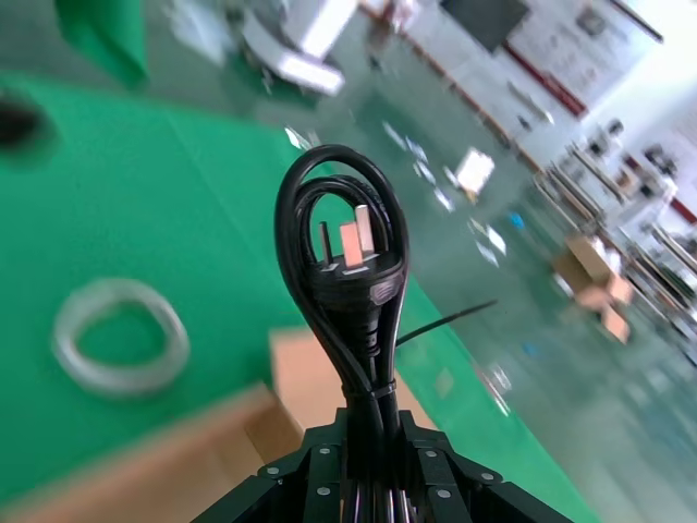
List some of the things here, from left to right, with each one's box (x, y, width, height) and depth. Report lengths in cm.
- cardboard box: [0, 330, 433, 193], 30.1 cm
- white tape roll: [53, 279, 136, 119], 33.3 cm
- whiteboard: [504, 0, 157, 118], 631.9 cm
- cardboard box: [552, 236, 82, 106], 369.1 cm

